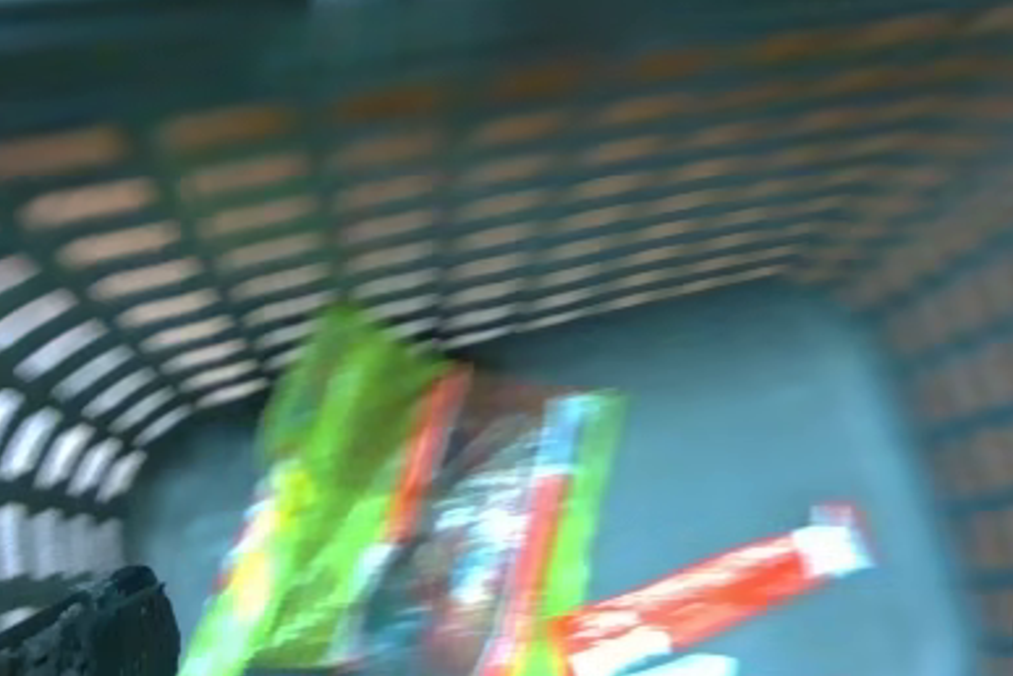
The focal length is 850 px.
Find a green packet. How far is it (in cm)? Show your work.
Position in the image: (422, 517)
Edges: (257, 495), (583, 602)
Apparent size = √((583 - 257)² + (602 - 495)²) = 343 px
Physical size ≈ 14.3 cm
Depth = focal length · physical size / apparent size = 850 · 14.3 / 343 = 35.4 cm
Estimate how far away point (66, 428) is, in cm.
27.9
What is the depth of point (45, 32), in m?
0.156
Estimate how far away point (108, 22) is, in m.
0.159
